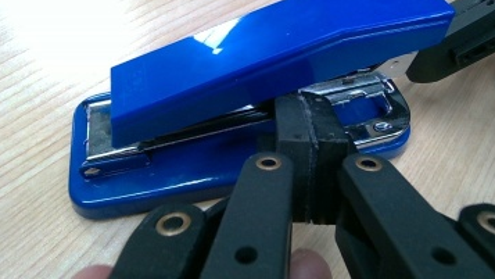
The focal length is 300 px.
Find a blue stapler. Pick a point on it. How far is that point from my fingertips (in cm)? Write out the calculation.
Where the fingertips would meet: at (296, 118), depth ≈ 11.2 cm
Blue stapler: at (169, 132), depth ≈ 9.3 cm
Ahead = object depth − fingertip depth = 9.3 − 11.2 = -1.9 cm
Right of the fingertips ≈ -4.1 cm
Down from the fingertips ≈ 0.4 cm
Total distance = √(ahead² + right² + down²) = √((-1.9)² + (-4.1)² + 0.4²) = 4.5 cm
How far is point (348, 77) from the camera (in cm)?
11.6
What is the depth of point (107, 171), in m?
0.099
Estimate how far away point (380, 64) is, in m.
0.114
